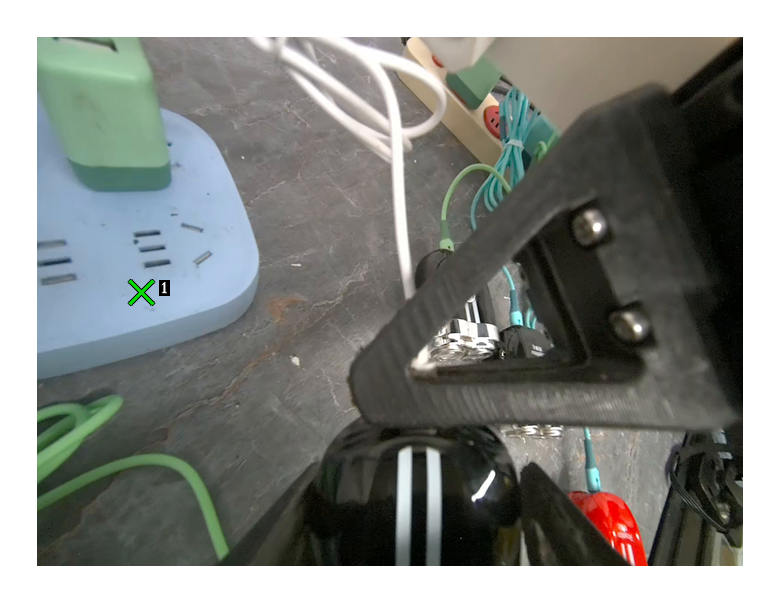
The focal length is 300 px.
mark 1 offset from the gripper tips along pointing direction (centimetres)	3.5
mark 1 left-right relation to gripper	left
